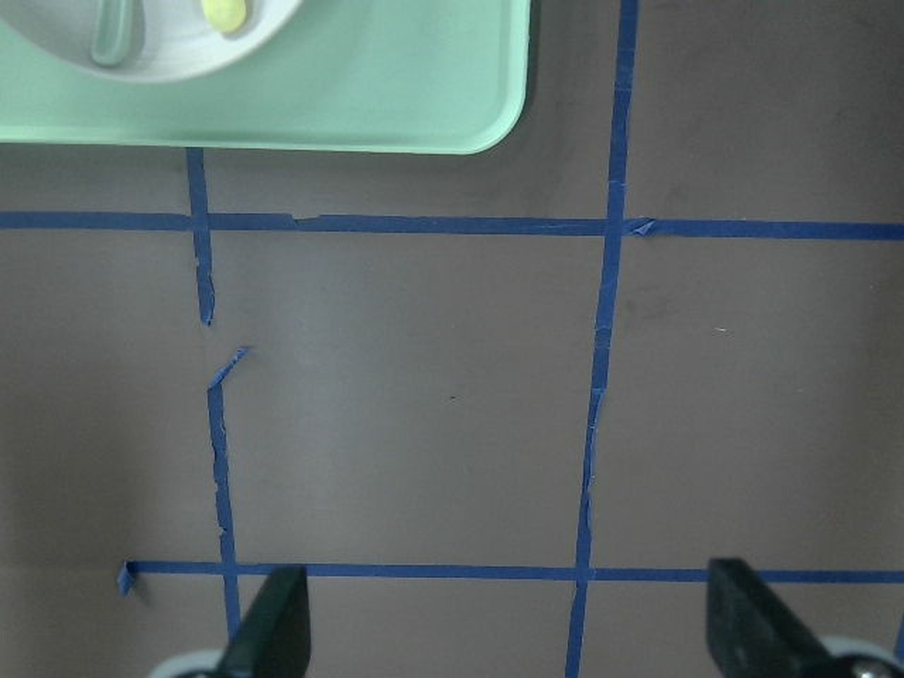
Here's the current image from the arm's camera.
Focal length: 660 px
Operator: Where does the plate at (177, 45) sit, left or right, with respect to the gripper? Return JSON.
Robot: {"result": "left"}
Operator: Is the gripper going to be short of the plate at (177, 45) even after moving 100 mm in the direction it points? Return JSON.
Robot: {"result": true}
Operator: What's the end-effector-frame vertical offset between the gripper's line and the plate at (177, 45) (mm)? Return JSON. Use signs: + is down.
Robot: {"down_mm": -196}
